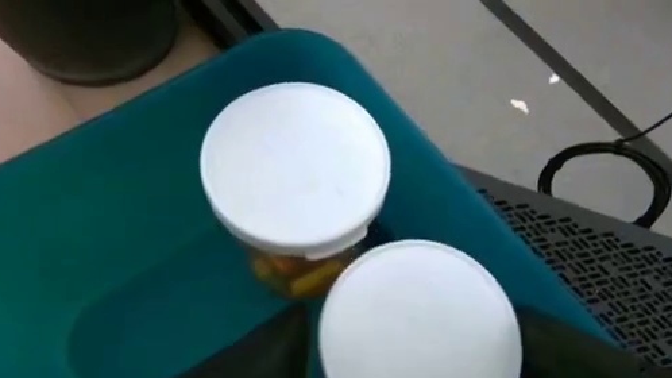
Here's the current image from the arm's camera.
From the end effector fingertips to the white-capped medicine bottle near (420, 340) it is 2.3 centimeters.
